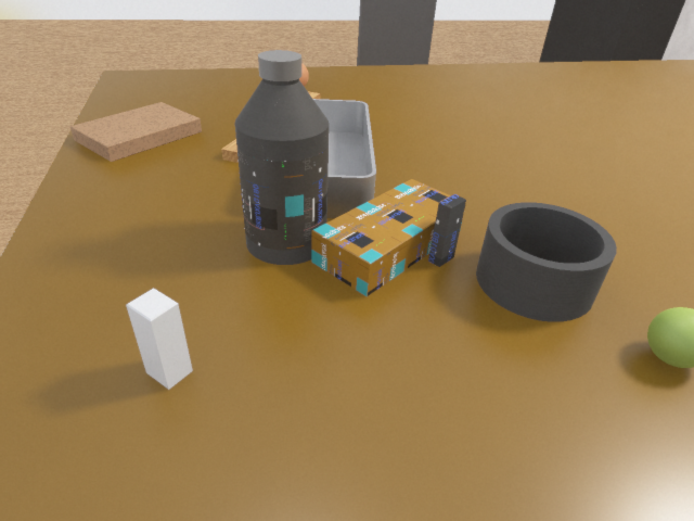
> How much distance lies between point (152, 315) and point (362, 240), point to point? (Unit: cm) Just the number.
16.9
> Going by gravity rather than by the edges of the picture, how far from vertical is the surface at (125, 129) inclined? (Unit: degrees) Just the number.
90
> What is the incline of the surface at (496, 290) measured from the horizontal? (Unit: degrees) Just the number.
90
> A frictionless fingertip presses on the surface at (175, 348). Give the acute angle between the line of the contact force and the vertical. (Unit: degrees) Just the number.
90
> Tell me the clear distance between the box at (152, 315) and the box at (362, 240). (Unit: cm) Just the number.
13.3
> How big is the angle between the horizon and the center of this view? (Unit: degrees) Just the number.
37
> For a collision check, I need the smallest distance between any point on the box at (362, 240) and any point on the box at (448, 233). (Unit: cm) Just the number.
0.6
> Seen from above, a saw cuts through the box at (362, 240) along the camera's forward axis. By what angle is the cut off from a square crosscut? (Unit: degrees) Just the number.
47
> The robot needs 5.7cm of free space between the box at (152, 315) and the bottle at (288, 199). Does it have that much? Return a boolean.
True
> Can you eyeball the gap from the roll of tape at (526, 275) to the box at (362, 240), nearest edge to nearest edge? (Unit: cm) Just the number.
3.6
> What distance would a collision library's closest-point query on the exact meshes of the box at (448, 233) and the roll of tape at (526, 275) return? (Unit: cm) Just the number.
2.1
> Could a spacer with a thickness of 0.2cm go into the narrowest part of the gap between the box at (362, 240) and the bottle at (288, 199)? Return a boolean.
True
